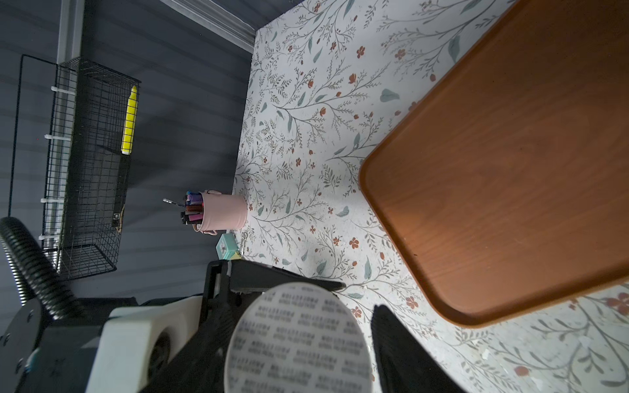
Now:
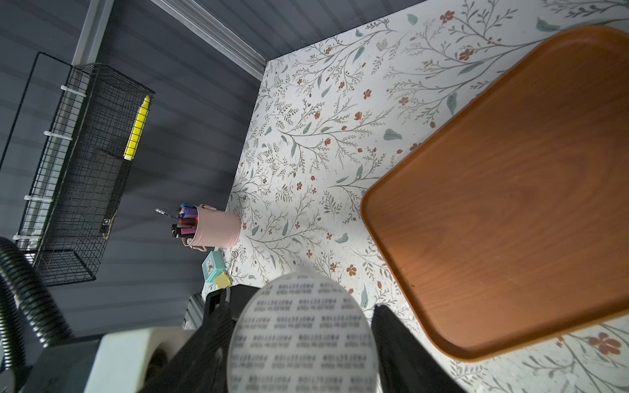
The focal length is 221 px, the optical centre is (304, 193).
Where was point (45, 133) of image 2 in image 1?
[46, 136]
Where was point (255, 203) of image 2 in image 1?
[258, 183]
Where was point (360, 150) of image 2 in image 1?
[356, 117]
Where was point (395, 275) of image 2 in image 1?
[397, 246]
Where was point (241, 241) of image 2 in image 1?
[249, 222]
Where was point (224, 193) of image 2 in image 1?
[229, 176]
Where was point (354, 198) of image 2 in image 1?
[353, 169]
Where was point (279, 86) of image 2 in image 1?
[271, 57]
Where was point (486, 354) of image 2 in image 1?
[492, 319]
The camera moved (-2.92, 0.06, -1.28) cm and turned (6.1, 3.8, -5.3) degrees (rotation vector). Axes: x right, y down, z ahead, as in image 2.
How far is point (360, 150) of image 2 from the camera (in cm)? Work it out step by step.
Match in image 1: (356, 117)
Lens distortion: small
Corrected for the turn = (356, 117) rotated by (-6.1, -3.8, 5.3) degrees = (345, 147)
Disparity in x = 345 - 360 = -15 px
Pixels from centre = 345 - 304 = 41 px
Depth = (focal length * move right - pixels from centre * move ahead) / disparity = (221 * (-2.92) - 41 * (-1.28)) / (-15) = (-645.32 - (-52.48)) / (-15) = -592.84 / (-15) = 39.5 cm
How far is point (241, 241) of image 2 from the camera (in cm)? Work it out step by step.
Match in image 1: (249, 222)
Lens distortion: small
Corrected for the turn = (249, 222) rotated by (-6.1, -3.8, 5.3) degrees = (228, 241)
Disparity in x = 228 - 241 = -13 px
Pixels from centre = 228 - 304 = -76 px
Depth = (focal length * move right - pixels from centre * move ahead) / disparity = (221 * (-2.92) - (-76) * (-1.28)) / (-13) = (-645.32 - 97.28) / (-13) = -742.6 / (-13) = 57.1 cm
